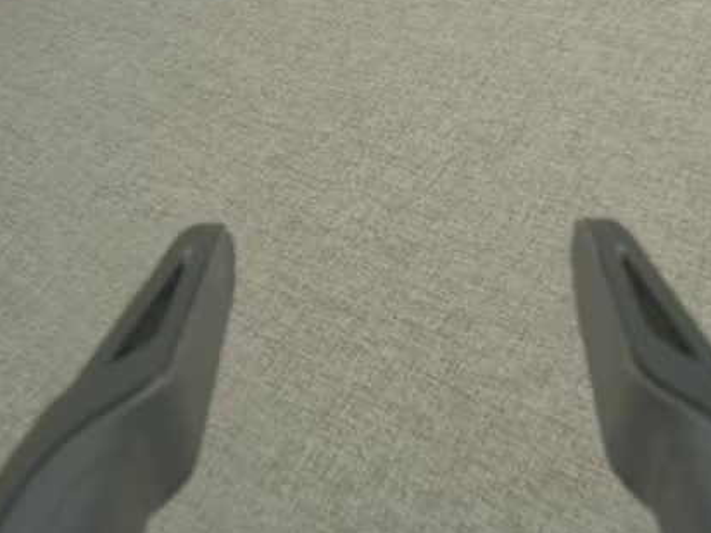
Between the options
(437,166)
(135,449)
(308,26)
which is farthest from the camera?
(308,26)

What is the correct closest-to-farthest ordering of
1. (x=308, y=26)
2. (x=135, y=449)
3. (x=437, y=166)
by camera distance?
(x=135, y=449) < (x=437, y=166) < (x=308, y=26)

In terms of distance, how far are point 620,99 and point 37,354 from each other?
16.7 centimetres

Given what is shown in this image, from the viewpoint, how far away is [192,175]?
243mm

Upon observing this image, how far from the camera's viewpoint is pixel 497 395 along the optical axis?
18.4cm

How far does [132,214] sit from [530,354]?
0.12m

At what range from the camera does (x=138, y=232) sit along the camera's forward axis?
23.3cm

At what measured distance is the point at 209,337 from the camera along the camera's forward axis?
0.315ft

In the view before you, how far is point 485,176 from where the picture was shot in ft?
0.73

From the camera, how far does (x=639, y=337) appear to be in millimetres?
88

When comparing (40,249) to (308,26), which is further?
(308,26)

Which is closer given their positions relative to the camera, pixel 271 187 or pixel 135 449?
pixel 135 449

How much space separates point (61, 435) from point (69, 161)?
0.19m

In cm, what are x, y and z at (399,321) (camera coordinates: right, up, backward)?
(1.0, -1.3, -20.0)

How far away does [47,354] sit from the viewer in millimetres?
215

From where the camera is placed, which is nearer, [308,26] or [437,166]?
[437,166]

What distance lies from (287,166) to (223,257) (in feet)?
0.45

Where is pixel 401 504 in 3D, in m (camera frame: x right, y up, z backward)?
(0.009, -0.047, -0.175)

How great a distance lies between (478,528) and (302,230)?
0.290 ft

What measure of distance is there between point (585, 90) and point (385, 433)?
11.4 centimetres

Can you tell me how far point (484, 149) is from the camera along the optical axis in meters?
0.23

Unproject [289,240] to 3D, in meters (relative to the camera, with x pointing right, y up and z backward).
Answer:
(-0.017, 0.007, -0.221)

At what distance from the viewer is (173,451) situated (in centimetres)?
8.7
